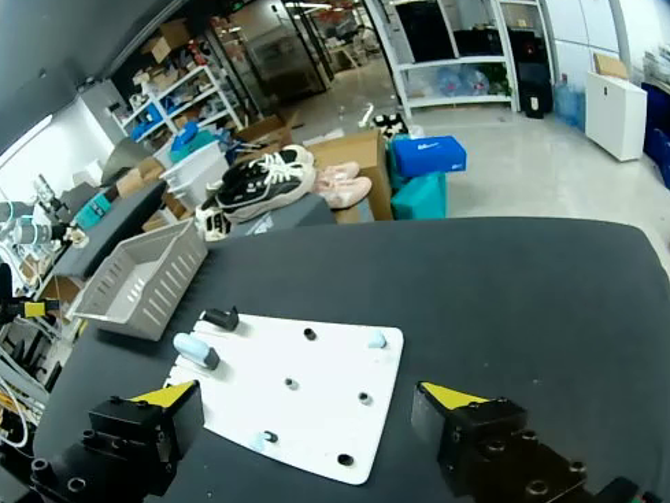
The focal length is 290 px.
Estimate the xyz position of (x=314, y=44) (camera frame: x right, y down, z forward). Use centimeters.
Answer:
(-27.4, -384.8, 434.2)

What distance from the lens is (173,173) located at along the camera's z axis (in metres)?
1.583

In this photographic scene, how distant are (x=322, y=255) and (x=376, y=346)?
0.180 metres

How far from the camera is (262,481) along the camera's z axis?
20.8 cm

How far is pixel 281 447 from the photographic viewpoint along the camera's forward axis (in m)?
0.225

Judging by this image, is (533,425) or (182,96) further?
(182,96)

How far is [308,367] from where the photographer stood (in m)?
0.283

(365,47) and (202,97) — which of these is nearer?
(202,97)

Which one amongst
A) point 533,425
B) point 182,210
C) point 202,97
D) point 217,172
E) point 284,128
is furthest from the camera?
point 202,97

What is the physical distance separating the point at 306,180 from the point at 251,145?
2.136 m

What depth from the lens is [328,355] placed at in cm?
28.8

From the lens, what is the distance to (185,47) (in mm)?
2527

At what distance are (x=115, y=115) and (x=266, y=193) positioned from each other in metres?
5.074

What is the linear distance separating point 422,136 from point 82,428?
1.891 metres

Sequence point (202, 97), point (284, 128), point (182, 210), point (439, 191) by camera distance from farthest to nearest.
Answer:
1. point (202, 97)
2. point (284, 128)
3. point (182, 210)
4. point (439, 191)

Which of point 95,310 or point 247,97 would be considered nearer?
point 95,310

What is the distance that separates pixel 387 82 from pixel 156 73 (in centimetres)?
334.9

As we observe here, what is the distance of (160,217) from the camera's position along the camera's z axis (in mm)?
1428

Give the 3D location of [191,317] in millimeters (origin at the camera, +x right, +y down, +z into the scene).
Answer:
(-235, 105, 423)

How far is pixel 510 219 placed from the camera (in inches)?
13.69

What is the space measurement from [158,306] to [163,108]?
13.764ft

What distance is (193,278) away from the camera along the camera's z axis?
0.501 m

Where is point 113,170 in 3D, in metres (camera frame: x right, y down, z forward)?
(-2.932, -1.190, 2.950)
